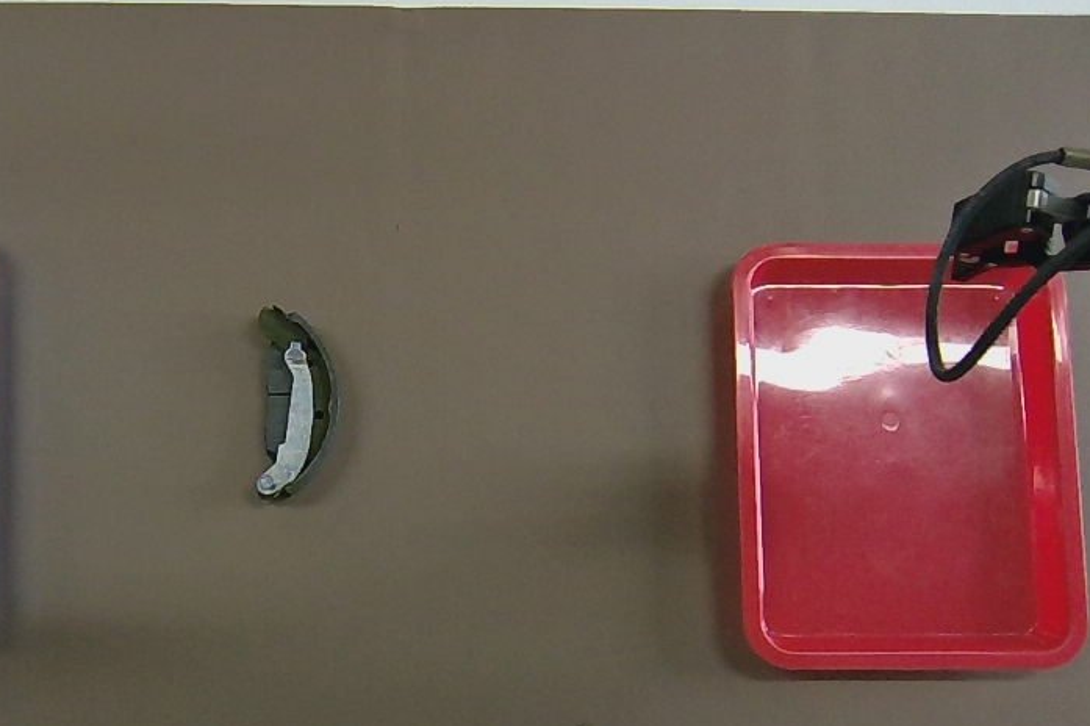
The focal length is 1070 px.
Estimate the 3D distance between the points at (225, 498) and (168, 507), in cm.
4.6
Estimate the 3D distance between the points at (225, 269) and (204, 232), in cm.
3.6
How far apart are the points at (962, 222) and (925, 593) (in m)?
0.392
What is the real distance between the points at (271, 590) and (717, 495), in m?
0.361
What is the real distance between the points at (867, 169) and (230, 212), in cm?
52.6
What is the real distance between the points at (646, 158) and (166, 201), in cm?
39.8
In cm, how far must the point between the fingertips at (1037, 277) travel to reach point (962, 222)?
8.8
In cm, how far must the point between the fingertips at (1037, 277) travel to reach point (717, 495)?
29.9
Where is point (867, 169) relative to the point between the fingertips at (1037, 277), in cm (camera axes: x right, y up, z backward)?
3.2, 13.7, -28.3
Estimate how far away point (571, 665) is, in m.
0.843
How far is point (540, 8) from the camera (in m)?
0.901
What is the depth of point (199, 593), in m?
0.847
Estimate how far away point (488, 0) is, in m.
0.896
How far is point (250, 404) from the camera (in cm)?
86.5
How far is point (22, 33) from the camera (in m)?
0.895
